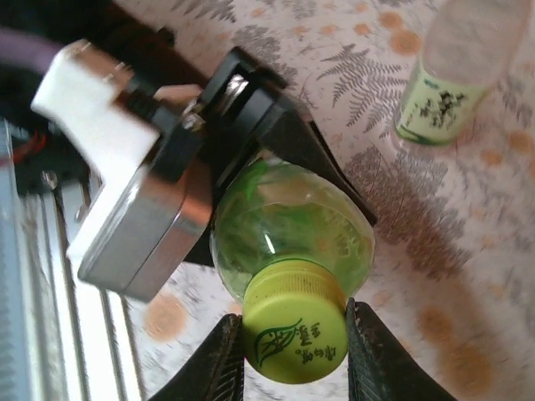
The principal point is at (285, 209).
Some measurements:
**Question:** To reach the bottle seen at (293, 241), what x, y, z offset in centimeters should be added to the fingertip position? Axes are the camera's: x right, y down, z forward.
**Answer:** (0.1, -2.1, 2.6)

